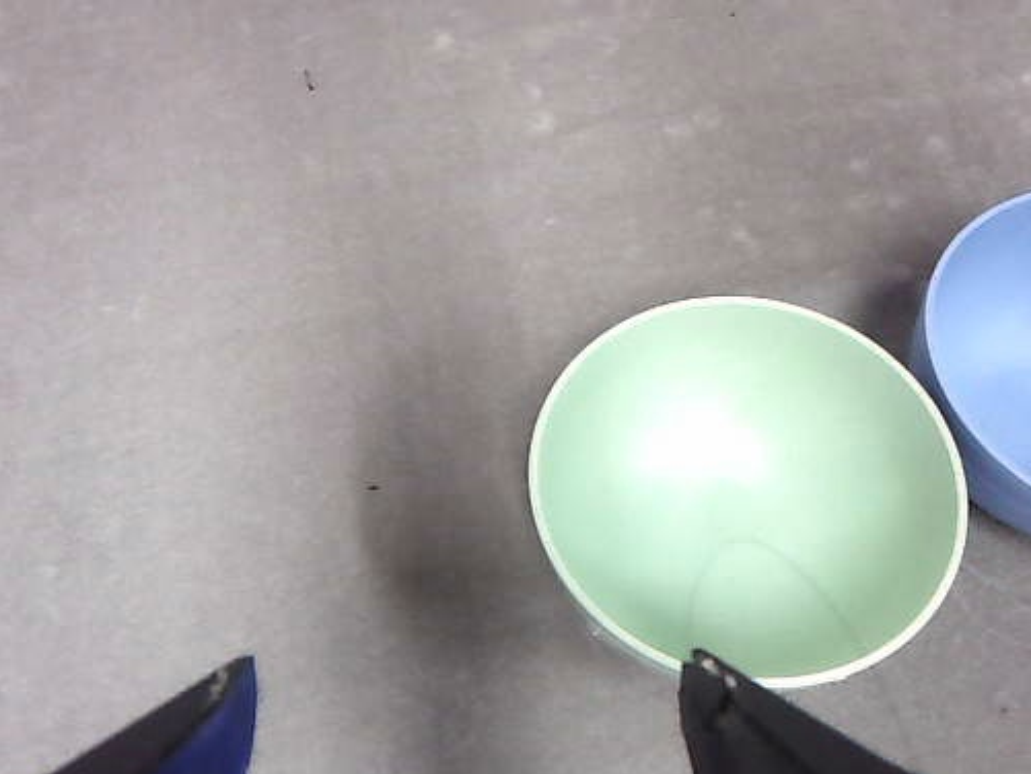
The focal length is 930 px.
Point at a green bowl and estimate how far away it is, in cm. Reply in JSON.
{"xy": [750, 484], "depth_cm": 39.9}
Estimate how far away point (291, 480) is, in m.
0.42
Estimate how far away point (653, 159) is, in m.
0.49
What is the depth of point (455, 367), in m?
0.44
